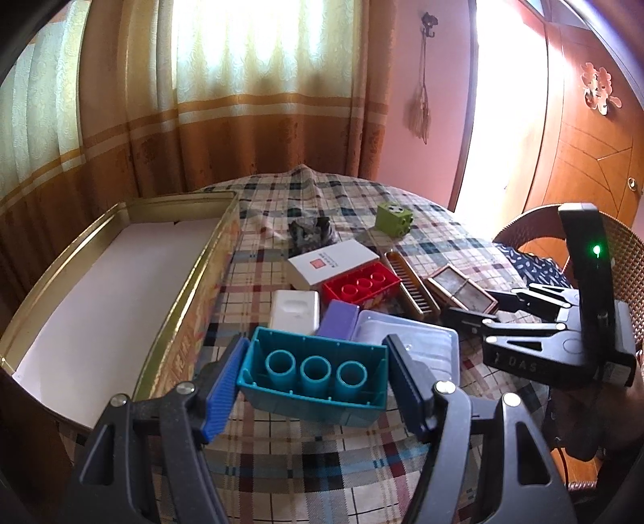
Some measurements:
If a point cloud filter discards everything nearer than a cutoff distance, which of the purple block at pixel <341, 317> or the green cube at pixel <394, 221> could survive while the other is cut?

the green cube

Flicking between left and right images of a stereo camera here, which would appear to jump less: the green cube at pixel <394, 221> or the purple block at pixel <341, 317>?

the green cube

